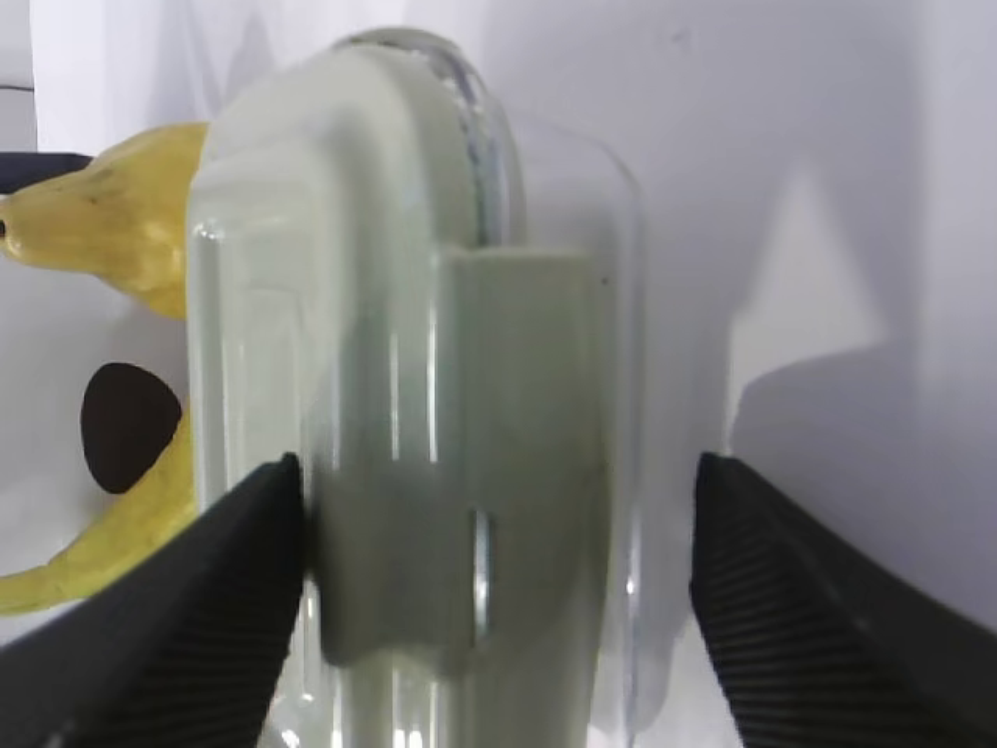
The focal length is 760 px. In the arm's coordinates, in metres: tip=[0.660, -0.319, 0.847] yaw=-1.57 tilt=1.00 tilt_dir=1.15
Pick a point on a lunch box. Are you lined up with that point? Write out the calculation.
Lunch box: pixel (450, 466)
Where the gripper would land, going straight down: (494, 506)
Error right in the picture: about 0.015 m, after correcting for the viewing angle (in raw pixels, the point is left of the landing spot)
Error up in the picture: about 0.012 m
Picture right, in the arm's axes = (cos(yaw), sin(yaw)) = (cos(-1.57), sin(-1.57)) = (0.001, -1.000)
Picture up, in the arm's axes = (-sin(yaw), cos(yaw)) = (1.000, 0.001)
Move = error right * picture right + error up * picture up = 0.015 * (0.001, -1.000) + 0.012 * (1.000, 0.001) = (0.012, -0.015) m
Target = tip + move = (0.660, -0.319) + (0.012, -0.015) = (0.672, -0.334) m
Length of the move = sqrt(0.012^2 + (-0.015)^2) = 0.019 m
Lined up (within 0.02 m)? 0.019 < 0.02, so yes
